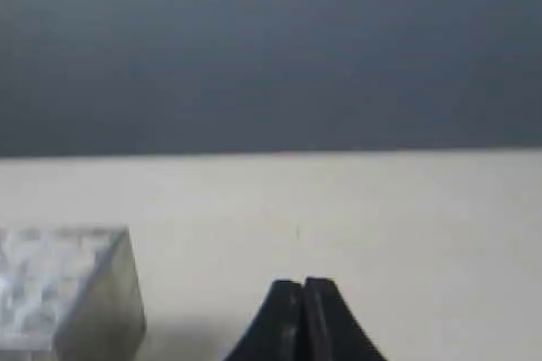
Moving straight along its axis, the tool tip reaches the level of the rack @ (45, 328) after 6.1 inches.
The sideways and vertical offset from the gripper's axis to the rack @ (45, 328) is 5.5 inches left and 4.5 inches down.
